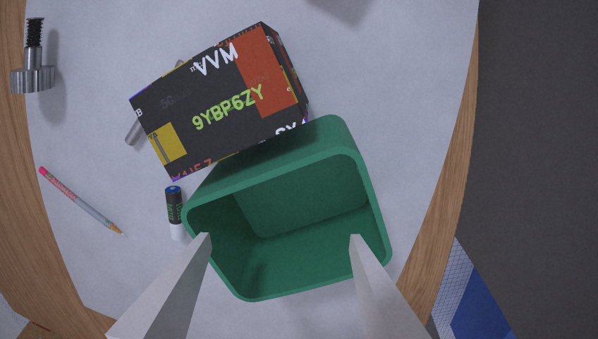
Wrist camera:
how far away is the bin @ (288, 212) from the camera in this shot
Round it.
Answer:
about 23 centimeters
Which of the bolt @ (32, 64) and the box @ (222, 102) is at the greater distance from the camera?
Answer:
the bolt
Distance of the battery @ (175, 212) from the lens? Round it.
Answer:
about 22 centimeters
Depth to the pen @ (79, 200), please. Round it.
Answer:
about 24 centimeters
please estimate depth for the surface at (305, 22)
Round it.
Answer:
about 18 centimeters
